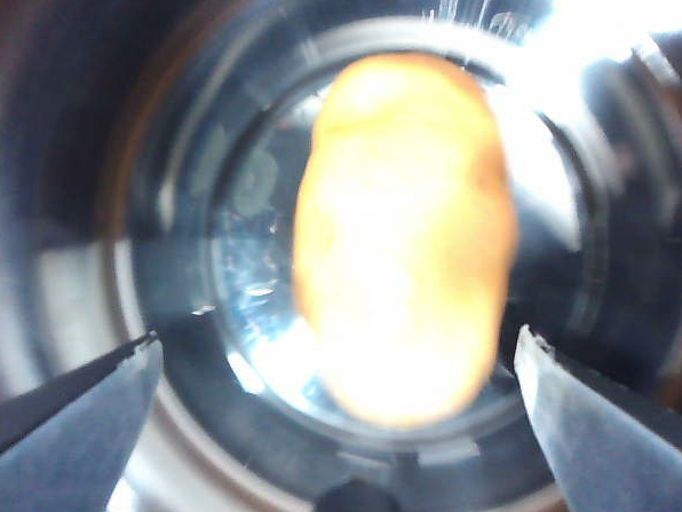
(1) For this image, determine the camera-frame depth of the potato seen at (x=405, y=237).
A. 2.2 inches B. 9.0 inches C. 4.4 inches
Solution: C
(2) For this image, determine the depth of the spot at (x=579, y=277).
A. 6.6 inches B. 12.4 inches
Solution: A
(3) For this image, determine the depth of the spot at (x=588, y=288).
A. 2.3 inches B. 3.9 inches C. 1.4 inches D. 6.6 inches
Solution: D
